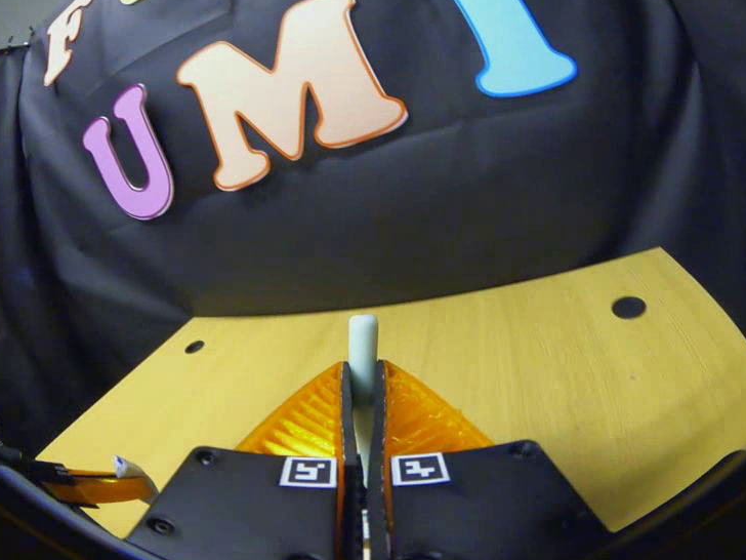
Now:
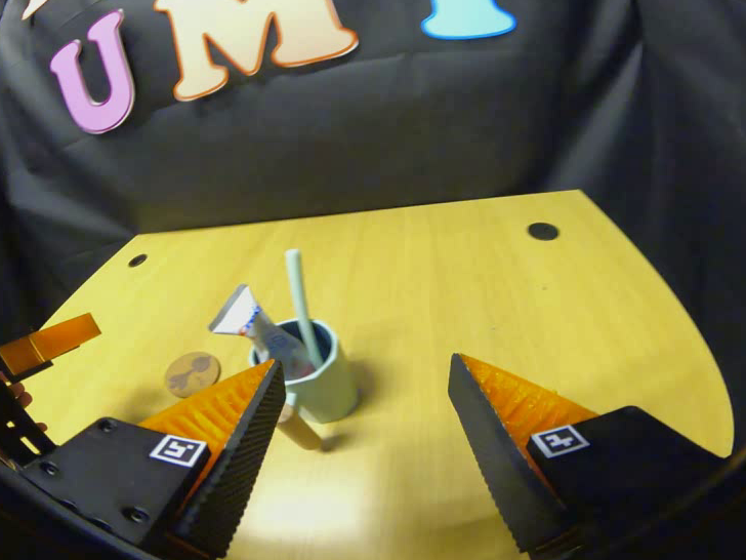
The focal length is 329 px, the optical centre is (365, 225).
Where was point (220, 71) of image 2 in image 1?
[261, 156]
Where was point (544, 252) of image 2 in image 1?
[631, 334]
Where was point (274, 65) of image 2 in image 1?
[319, 146]
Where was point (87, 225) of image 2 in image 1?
[141, 304]
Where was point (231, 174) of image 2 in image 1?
[287, 264]
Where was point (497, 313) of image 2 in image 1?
[582, 420]
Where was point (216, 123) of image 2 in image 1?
[264, 212]
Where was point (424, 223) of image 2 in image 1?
[502, 311]
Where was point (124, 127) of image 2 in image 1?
[168, 215]
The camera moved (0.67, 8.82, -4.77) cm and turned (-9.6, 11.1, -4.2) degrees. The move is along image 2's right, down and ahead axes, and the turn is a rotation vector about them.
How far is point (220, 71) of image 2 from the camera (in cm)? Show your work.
Same point in image 1: (261, 156)
Lens distortion: too large to triangulate
Depth ≈ 53.0 cm
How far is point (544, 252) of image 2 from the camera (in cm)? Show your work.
Same point in image 1: (631, 334)
Lens distortion: too large to triangulate
Depth ≈ 43.8 cm
